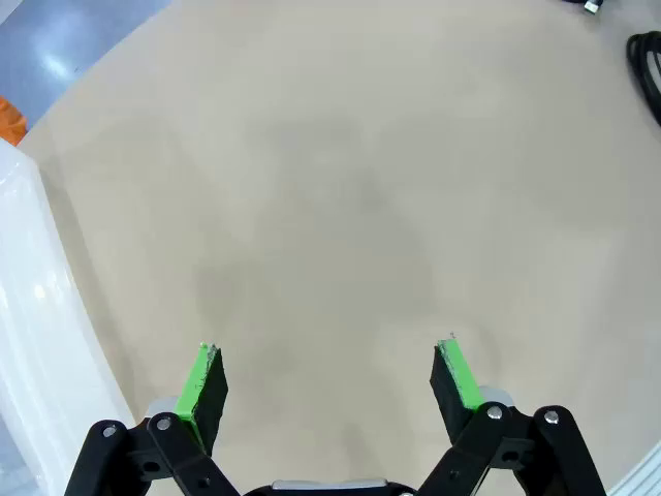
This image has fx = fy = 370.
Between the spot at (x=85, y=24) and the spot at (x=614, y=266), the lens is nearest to the spot at (x=614, y=266).
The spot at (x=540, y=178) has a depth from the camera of 9.2 inches.
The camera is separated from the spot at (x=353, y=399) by 9.2 inches.
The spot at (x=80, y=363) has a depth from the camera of 8.5 inches.
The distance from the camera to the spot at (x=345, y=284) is 9.6 inches.
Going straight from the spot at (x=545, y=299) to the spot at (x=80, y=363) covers 12.9 inches.
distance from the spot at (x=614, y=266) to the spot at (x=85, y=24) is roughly 92.7 inches
